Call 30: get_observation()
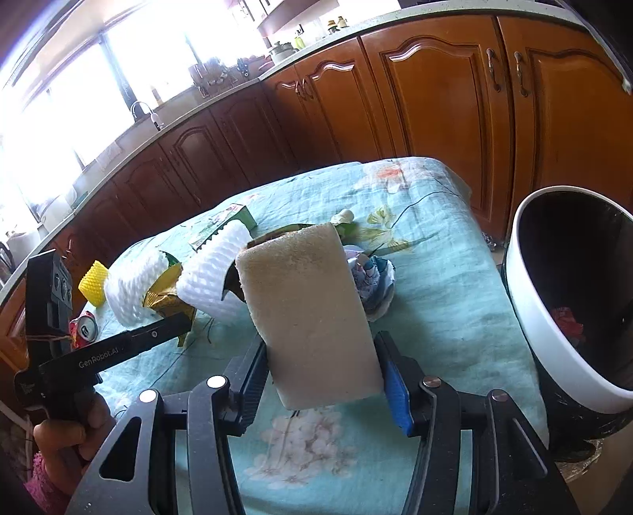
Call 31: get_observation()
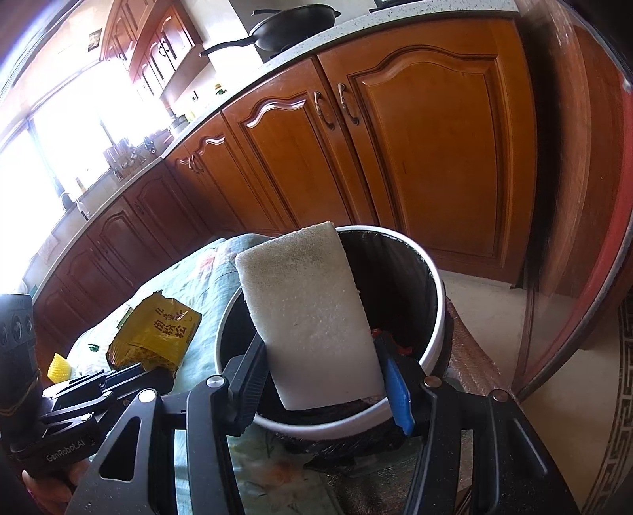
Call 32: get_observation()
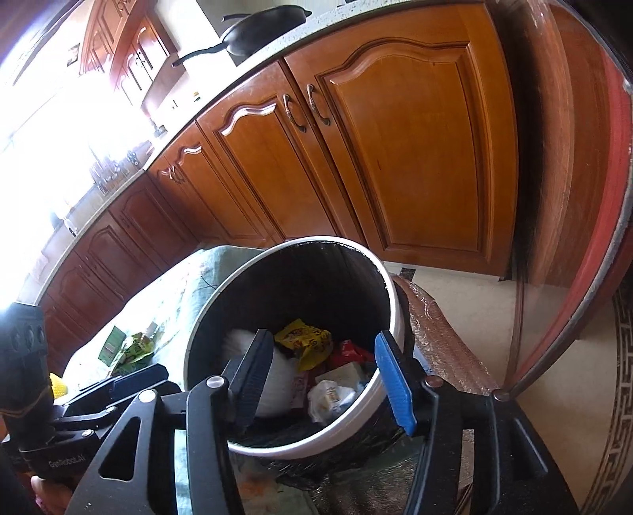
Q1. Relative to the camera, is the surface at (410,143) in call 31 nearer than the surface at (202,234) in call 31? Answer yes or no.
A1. yes

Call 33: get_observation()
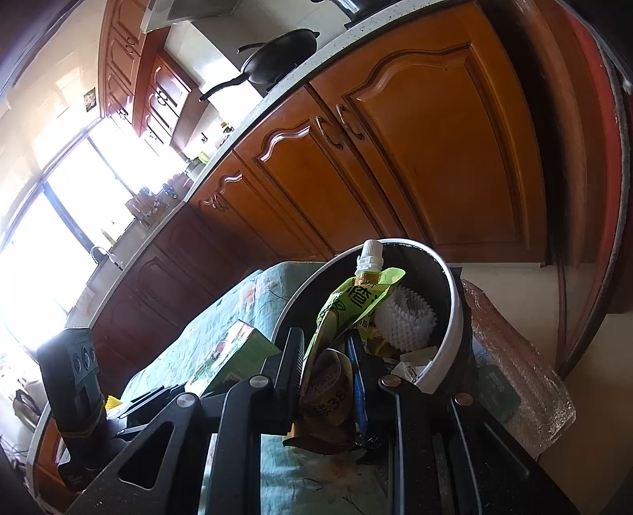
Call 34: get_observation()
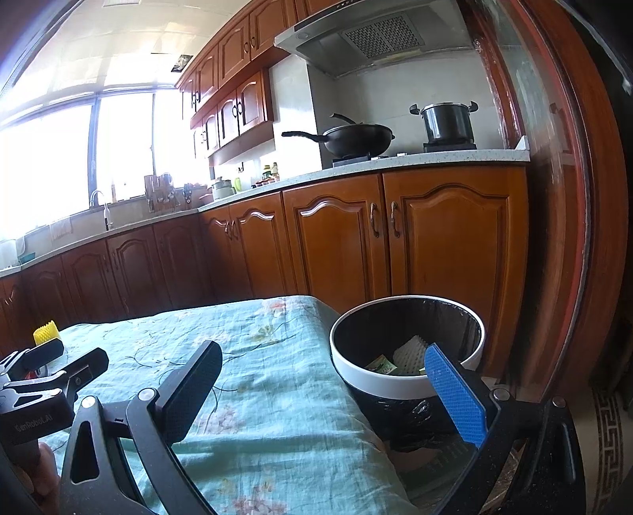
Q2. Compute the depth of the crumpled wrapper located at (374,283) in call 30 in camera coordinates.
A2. 14.8cm

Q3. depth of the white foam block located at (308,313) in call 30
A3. 9.4cm

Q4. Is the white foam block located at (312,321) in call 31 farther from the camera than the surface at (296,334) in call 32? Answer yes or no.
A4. no

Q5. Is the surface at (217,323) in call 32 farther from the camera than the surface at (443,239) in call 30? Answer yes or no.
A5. yes

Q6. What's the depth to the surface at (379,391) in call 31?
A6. 9.0cm

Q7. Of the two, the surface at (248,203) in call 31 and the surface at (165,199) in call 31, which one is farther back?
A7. the surface at (165,199) in call 31

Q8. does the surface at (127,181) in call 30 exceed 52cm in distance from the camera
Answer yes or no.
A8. yes

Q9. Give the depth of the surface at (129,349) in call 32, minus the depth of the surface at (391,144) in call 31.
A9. -25.0cm

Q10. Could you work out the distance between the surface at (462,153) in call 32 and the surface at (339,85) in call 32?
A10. 28.7cm

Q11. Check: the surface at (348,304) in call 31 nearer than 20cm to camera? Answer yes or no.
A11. yes

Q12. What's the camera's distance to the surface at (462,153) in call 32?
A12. 38.8cm

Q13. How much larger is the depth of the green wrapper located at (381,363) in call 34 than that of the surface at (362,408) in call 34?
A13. 8.7cm

